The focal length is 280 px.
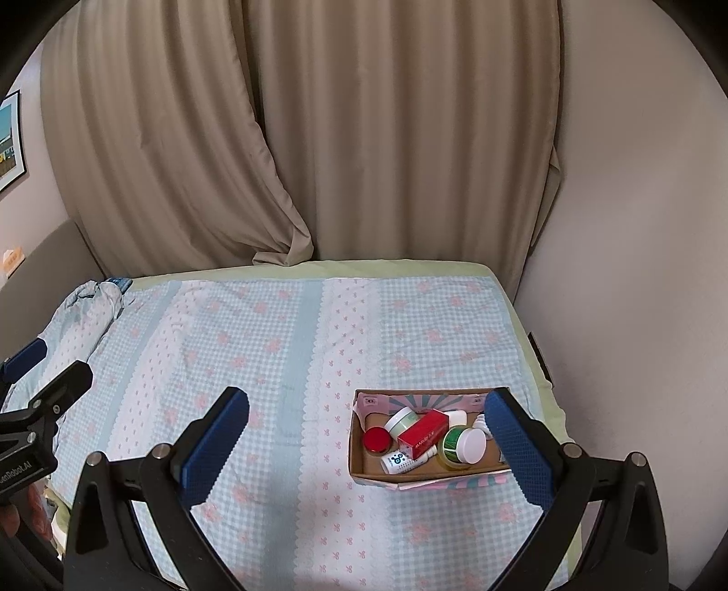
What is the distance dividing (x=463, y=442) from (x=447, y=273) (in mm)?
636

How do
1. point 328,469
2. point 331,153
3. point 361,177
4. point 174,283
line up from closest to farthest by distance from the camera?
point 328,469
point 331,153
point 361,177
point 174,283

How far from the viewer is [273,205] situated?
0.88 m

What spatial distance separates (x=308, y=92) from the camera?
2.109 ft

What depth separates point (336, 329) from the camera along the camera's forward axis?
0.78 metres

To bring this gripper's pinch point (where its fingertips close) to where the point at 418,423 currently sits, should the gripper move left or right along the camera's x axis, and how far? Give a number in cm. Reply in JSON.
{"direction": "right", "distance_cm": 10.4}

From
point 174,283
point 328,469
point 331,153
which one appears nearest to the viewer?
point 328,469

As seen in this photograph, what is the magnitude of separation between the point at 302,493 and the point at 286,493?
3.4 cm

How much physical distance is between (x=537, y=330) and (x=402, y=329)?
0.57m

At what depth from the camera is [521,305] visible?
1.03m

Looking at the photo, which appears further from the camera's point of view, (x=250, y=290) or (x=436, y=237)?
(x=436, y=237)

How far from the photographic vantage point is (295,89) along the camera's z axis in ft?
2.10

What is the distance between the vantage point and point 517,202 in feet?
2.79

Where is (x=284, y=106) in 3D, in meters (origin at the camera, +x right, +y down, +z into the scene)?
(-0.247, -0.623, 0.658)

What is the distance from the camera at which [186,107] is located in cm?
59.1

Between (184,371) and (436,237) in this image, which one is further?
(436,237)

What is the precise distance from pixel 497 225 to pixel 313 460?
968mm

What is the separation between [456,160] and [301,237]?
1.971 feet

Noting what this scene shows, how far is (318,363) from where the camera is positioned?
70.5cm

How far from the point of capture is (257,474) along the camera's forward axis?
49.2 cm

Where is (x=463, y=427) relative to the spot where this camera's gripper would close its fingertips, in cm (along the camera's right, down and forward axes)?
(19.7, 20.0, 37.3)

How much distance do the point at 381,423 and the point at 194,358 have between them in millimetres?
565

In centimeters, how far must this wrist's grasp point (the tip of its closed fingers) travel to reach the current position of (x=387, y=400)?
44.9

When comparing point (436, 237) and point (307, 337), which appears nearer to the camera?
point (307, 337)

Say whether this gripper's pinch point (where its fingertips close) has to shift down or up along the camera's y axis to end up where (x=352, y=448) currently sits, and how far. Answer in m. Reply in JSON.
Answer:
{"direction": "down", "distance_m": 0.212}

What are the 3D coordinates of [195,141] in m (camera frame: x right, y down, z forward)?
(-0.566, -0.566, 0.675)

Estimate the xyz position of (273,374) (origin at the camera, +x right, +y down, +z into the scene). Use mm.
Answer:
(-237, 165, 681)
